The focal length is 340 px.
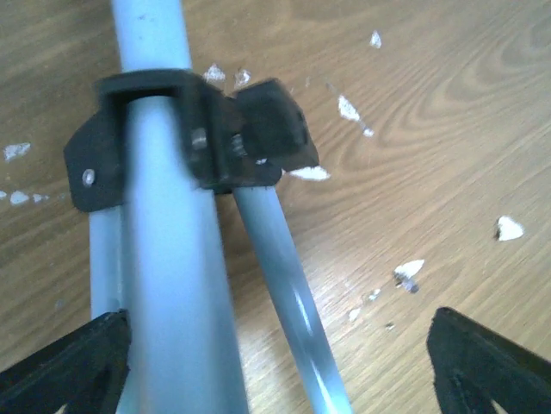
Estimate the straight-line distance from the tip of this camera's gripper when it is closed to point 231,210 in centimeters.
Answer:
5.5

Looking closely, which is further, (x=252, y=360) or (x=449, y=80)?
(x=449, y=80)

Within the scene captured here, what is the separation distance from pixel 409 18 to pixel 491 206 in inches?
4.03

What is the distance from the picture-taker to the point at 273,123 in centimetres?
8.5

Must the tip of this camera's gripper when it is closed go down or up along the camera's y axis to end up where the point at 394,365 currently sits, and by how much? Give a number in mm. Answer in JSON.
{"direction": "down", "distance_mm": 38}

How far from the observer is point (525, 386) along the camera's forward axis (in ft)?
0.203

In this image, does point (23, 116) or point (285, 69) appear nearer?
point (23, 116)

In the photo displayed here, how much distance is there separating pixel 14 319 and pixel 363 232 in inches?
5.39

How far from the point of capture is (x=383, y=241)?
0.155 meters

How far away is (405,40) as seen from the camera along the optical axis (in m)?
0.159

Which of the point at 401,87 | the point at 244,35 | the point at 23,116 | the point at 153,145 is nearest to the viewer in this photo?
the point at 153,145

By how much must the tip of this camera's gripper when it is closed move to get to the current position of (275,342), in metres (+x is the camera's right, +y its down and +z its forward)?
(0.000, 0.021, 0.045)

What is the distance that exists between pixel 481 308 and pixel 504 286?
0.061 ft

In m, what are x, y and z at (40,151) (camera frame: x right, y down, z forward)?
(-0.081, -0.021, 0.116)

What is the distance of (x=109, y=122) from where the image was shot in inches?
3.26

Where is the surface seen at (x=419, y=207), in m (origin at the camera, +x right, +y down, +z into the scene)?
(0.069, -0.002, 0.161)

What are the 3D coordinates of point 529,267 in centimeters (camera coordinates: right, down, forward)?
(13.8, 3.1, 18.1)

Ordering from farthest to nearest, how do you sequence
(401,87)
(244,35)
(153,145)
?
(401,87)
(244,35)
(153,145)

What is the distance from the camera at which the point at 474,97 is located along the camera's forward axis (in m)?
0.170

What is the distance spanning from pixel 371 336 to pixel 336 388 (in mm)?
51

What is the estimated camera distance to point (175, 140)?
0.083 meters

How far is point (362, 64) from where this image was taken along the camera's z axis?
152 millimetres

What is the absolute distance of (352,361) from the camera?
0.492ft

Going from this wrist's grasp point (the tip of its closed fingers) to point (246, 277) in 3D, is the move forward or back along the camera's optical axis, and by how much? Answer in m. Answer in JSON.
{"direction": "forward", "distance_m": 0.041}

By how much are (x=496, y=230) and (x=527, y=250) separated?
0.081 feet

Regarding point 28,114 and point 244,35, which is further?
point 244,35
